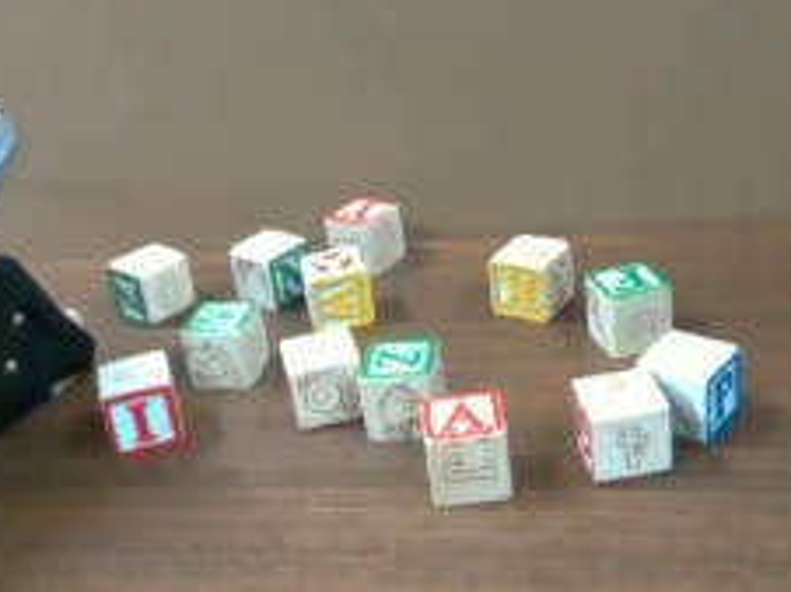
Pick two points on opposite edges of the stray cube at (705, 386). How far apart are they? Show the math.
True size ≈ 4.5 cm
Edge pixels: (673, 330), (731, 430)
Apparent size = sqrt((731 - 673)^2 + (430 - 330)^2) = 116 px
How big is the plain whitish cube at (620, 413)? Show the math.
True size ≈ 4.0 cm
Edge pixels: (615, 372), (630, 479)
Apparent size = sqrt((630 - 615)^2 + (479 - 372)^2) = 108 px
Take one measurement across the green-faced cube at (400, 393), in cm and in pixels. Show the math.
True size ≈ 4.0 cm
Edge pixels: (400, 341), (400, 439)
Apparent size = 439 - 341 = 98 px
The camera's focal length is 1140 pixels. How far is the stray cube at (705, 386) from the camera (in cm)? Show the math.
Depth = focal length * true size / apparent size = 1140 * 4.5 / 116 = 44.2 cm
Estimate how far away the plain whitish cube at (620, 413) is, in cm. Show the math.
Depth = focal length * true size / apparent size = 1140 * 4.0 / 108 = 42.2 cm
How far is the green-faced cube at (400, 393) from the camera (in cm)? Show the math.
Depth = focal length * true size / apparent size = 1140 * 4.0 / 98 = 46.5 cm
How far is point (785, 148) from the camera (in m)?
0.599
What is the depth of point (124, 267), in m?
0.581
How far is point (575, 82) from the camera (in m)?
0.597
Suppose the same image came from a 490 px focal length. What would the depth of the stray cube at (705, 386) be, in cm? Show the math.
Depth = focal length * true size / apparent size = 490 * 4.5 / 116 = 19.0 cm
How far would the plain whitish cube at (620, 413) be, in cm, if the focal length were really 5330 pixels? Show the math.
Depth = focal length * true size / apparent size = 5330 * 4.0 / 108 = 197.4 cm
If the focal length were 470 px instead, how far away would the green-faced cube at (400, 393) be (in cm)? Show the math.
Depth = focal length * true size / apparent size = 470 * 4.0 / 98 = 19.2 cm
